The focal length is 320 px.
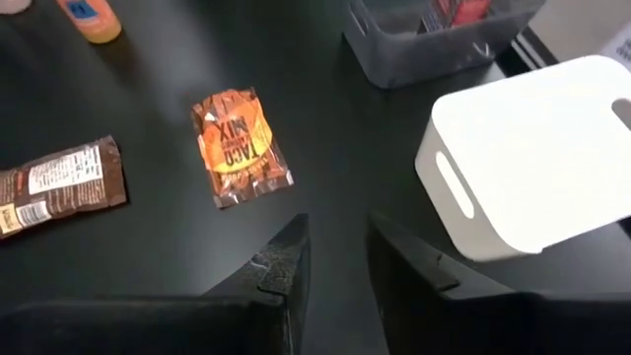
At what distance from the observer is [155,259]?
29.2 centimetres

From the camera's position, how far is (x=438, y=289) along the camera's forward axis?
6.0 cm

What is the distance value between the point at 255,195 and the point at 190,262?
0.09m

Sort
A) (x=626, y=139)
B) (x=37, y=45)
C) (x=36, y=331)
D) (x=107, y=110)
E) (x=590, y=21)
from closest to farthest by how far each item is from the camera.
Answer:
1. (x=36, y=331)
2. (x=626, y=139)
3. (x=107, y=110)
4. (x=37, y=45)
5. (x=590, y=21)

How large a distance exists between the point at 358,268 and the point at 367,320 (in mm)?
44

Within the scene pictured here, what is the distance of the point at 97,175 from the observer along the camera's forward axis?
31.9cm

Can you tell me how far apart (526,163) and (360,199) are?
0.14 meters

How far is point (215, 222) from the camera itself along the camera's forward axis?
308 millimetres

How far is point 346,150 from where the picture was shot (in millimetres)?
343

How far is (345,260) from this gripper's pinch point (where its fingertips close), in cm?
19.4

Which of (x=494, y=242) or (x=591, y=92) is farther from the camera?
(x=591, y=92)

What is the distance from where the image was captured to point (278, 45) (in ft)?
1.34

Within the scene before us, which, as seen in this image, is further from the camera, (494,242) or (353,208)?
(353,208)

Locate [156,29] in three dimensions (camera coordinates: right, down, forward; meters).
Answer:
(-0.208, -0.194, 0.420)

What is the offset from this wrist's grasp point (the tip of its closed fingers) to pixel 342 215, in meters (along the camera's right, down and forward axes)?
(0.018, 0.020, 0.202)

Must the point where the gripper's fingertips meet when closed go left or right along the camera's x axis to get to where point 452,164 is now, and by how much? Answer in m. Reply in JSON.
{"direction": "right", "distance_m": 0.099}

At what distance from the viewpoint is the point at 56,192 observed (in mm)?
306

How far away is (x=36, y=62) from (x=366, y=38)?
40.3 centimetres

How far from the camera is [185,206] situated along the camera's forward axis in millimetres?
315

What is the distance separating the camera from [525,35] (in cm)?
39.6

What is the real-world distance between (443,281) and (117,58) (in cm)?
46.1

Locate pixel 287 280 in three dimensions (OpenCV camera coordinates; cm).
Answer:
(-0.5, 2.1, 6.3)

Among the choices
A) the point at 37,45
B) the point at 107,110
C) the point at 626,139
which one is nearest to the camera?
the point at 626,139

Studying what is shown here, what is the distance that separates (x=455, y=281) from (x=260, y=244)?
0.25 metres

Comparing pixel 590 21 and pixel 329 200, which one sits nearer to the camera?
pixel 329 200

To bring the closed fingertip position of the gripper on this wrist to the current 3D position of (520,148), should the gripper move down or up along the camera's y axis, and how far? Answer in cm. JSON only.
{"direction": "up", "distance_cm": 4.1}

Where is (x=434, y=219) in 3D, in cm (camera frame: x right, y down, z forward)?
(11.7, 4.2, 31.0)
